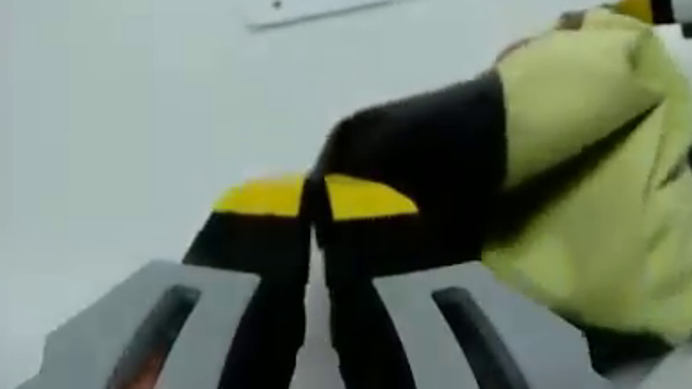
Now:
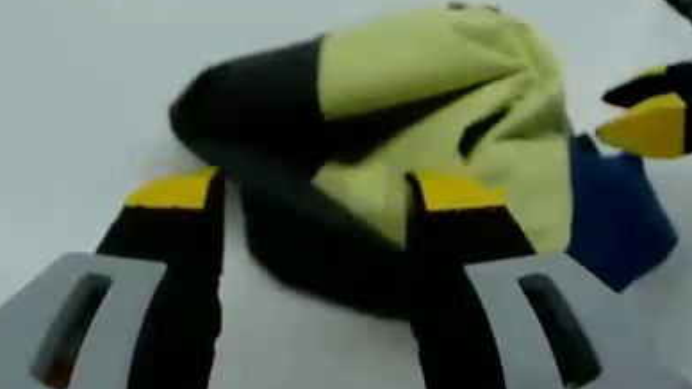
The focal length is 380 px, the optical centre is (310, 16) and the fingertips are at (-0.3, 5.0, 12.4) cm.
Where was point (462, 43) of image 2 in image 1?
[618, 71]
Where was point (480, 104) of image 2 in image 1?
[647, 145]
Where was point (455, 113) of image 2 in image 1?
[627, 160]
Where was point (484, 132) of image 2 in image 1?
[651, 178]
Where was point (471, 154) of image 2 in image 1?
[646, 207]
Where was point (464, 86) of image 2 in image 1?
[623, 125]
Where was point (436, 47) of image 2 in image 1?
[599, 79]
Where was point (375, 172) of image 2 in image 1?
[550, 250]
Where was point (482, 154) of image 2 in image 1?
[653, 204]
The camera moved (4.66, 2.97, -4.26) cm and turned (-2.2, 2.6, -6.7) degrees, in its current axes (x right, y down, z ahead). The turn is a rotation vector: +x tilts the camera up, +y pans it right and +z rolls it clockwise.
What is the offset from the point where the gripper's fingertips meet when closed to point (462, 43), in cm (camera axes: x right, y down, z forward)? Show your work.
Match in image 1: (618, 71)
Lens distortion: too large to triangulate
Depth by eye ≈ 17.2 cm
Right of the camera ≈ 7.3 cm
Down from the camera ≈ 1.3 cm
Offset = (right, down, depth) - fingertips = (7.3, 1.3, 17.2) - (-0.3, 5.0, 12.4) = (7.6, -3.7, 4.8) cm
Is that point where the fingertips would close? no
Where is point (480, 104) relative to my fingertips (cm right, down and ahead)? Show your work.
Match in image 1: (647, 145)
Lens distortion: too large to triangulate
Depth by eye ≈ 15.3 cm
Right of the camera ≈ 7.5 cm
Down from the camera ≈ 3.9 cm
Offset = (right, down, depth) - fingertips = (7.5, 3.9, 15.3) - (-0.3, 5.0, 12.4) = (7.8, -1.1, 2.9) cm
Is that point where the fingertips would close? no
